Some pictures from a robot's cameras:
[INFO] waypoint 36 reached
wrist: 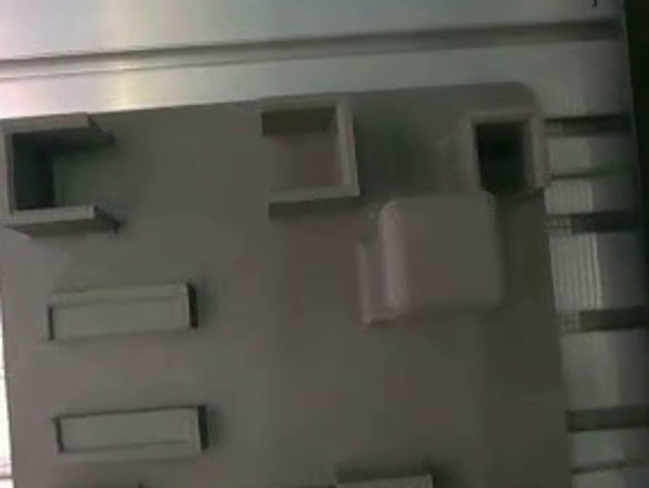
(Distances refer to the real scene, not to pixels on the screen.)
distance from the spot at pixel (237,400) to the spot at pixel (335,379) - 3.9 centimeters
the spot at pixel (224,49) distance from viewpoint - 36.7 centimeters
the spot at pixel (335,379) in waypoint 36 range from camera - 35.1 centimeters
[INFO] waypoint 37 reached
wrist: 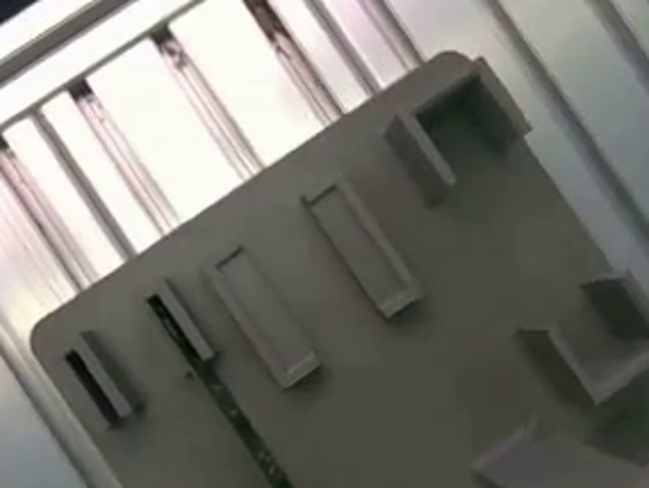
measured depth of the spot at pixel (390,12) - 37.2 centimeters
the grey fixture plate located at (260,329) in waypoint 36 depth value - 35.0 centimeters
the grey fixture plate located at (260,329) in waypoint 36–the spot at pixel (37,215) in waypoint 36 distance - 9.5 centimeters
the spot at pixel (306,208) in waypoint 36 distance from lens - 33.8 centimeters
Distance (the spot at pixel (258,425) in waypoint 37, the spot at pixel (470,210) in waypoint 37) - 11.8 centimeters
